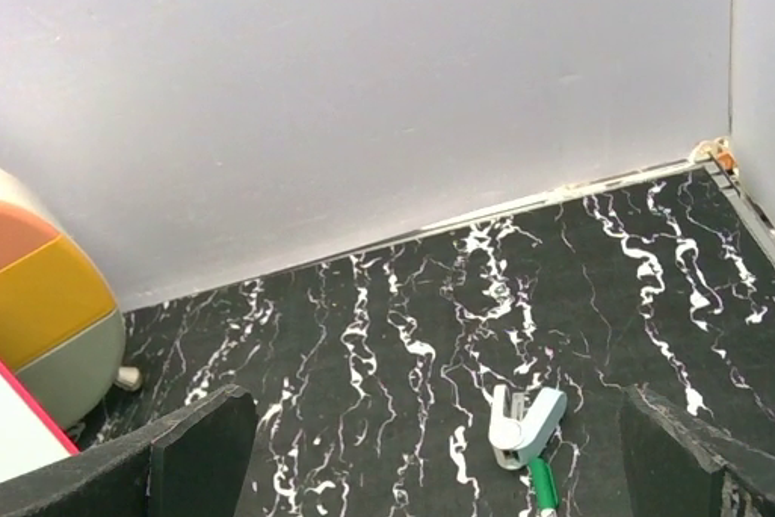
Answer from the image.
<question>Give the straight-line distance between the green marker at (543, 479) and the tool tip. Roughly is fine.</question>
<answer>0.32m</answer>
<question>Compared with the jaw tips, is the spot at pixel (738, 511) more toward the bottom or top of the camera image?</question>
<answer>bottom</answer>
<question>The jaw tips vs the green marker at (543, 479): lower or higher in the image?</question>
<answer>higher</answer>
